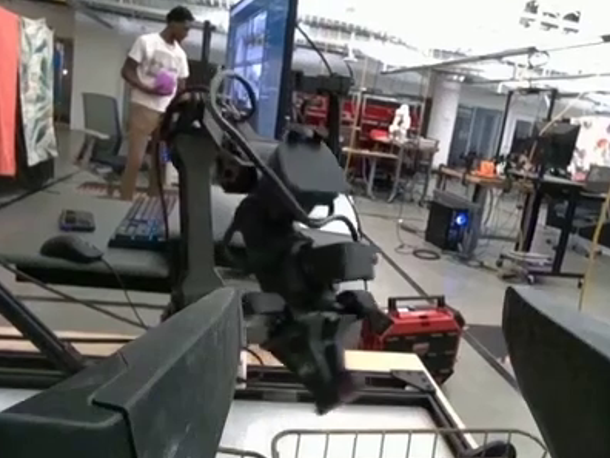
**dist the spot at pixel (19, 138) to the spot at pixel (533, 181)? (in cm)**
roughly 517.0 centimetres

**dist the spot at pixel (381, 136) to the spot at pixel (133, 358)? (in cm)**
roughly 587.0 centimetres

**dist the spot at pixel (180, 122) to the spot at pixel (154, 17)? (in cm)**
roughly 514.2 centimetres

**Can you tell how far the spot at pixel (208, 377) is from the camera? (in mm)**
84 millimetres or so.

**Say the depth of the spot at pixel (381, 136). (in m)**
5.770 metres from the camera.

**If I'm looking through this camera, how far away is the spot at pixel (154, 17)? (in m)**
It's 5.181 metres away.

